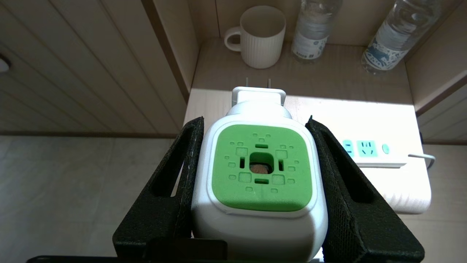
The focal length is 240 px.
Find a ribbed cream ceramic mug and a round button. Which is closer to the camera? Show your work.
Ribbed cream ceramic mug: at (260, 30), depth: about 51.4 cm
Round button: at (385, 145), depth: about 44.7 cm
Comparison: 44.7 < 51.4
Answer: round button
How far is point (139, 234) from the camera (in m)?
0.062
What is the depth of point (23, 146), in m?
1.551
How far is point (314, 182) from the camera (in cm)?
7.7
